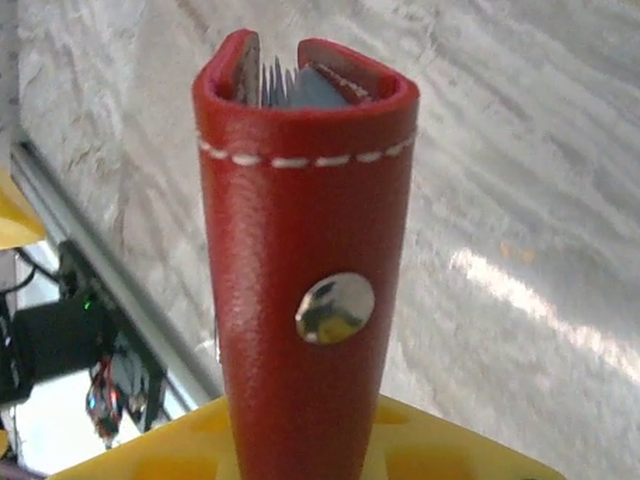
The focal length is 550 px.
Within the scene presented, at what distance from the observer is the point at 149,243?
1.218 feet

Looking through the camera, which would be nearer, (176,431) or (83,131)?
(176,431)

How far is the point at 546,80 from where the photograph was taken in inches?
5.96

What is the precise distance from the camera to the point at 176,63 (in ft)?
1.00

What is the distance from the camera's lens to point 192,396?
0.36 meters

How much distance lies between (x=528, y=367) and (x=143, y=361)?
297 mm

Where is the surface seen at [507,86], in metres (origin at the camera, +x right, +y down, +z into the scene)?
(0.055, -0.045, 0.160)

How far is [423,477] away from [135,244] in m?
0.35

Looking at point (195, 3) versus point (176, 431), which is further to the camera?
point (195, 3)

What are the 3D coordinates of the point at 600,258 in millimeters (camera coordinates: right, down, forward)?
(75, 5, 150)

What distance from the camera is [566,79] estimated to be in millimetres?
147

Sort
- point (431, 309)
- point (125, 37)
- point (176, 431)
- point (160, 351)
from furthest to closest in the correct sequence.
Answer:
point (160, 351) → point (125, 37) → point (431, 309) → point (176, 431)

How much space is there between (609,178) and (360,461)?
4.76 inches

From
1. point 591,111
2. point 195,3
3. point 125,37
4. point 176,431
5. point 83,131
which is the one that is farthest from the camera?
point 83,131

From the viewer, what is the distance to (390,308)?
4.9cm

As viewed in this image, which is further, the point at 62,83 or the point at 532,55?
the point at 62,83

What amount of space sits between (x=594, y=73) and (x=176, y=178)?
9.58 inches

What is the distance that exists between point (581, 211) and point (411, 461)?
0.10 metres

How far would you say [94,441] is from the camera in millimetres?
544

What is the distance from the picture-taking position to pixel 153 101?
0.33 metres

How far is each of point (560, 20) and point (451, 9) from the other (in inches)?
1.40

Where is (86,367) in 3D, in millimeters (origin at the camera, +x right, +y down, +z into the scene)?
(-191, 104, 443)

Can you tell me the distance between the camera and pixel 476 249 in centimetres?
17.8
